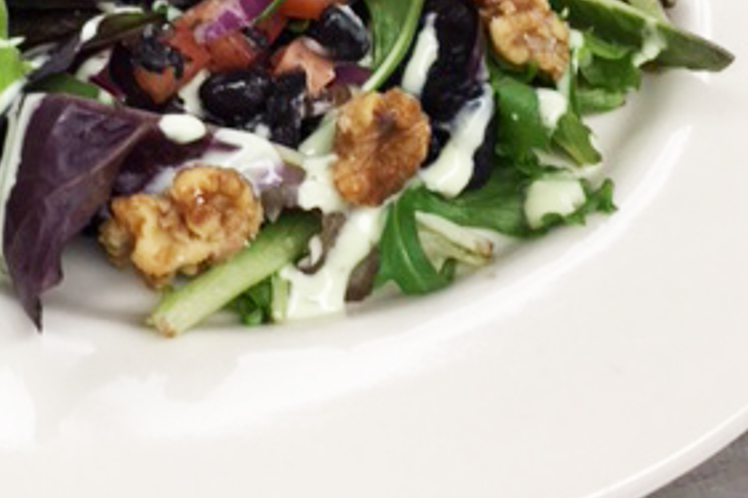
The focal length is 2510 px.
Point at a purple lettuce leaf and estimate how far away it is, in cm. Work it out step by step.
Location: (62, 185)
Endpoints: (17, 296), (99, 102)
Size in pixels = sqrt((99 - 17)**2 + (296 - 102)**2) = 211 px
True size ~ 3.9 cm
Depth = focal length * true size / size in pixels = 2510 * 3.9 / 211 = 46.4 cm
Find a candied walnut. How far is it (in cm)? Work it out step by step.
Location: (182, 225)
Endpoints: (105, 249), (256, 198)
Size in pixels = sqrt((256 - 105)**2 + (249 - 198)**2) = 159 px
True size ~ 2.9 cm
Depth = focal length * true size / size in pixels = 2510 * 2.9 / 159 = 45.8 cm
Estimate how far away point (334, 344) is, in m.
0.444
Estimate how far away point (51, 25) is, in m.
0.499
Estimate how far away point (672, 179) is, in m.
0.470
